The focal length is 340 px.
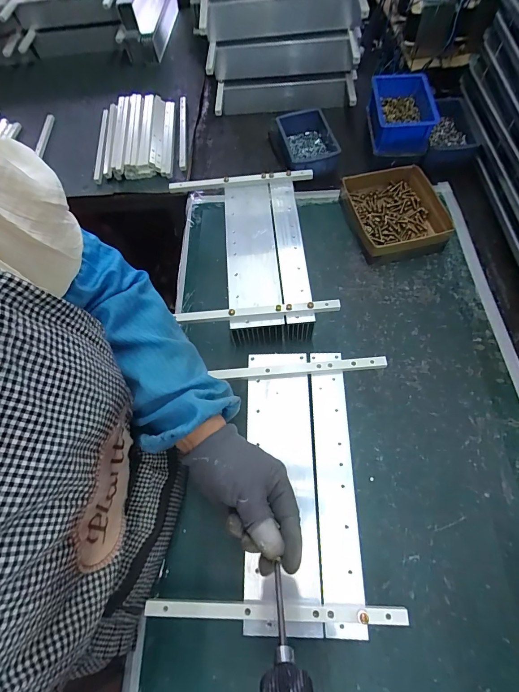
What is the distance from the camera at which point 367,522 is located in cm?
40.5

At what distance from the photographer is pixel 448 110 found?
29.14 inches

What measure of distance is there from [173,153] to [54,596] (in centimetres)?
78.1

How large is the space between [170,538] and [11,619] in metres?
0.257

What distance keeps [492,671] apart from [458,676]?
0.035 m

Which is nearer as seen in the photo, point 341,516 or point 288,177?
point 341,516

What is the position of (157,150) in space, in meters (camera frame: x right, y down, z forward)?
(-0.224, -0.431, 0.743)

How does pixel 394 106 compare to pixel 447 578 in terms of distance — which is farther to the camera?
pixel 394 106

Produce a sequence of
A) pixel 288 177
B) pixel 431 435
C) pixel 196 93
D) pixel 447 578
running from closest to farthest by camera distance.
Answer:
pixel 447 578, pixel 431 435, pixel 288 177, pixel 196 93

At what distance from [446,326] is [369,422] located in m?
0.203

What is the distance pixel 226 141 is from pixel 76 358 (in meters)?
0.736

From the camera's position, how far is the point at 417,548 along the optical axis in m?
0.390

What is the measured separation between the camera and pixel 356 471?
43.3cm

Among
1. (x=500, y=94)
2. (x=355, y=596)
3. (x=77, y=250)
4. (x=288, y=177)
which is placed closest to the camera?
(x=77, y=250)

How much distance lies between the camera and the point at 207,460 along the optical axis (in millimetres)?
307

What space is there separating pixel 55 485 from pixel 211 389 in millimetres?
155

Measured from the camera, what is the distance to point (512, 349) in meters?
0.494

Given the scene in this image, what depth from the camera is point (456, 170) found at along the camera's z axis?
27.65 inches

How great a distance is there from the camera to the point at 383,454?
43.6 centimetres

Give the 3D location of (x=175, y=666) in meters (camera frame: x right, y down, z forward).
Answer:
(-0.089, 0.336, 0.353)

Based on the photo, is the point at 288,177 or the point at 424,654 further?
the point at 288,177

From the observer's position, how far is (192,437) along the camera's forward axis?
0.321m

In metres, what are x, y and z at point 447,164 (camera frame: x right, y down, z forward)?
(0.392, -0.377, 0.699)
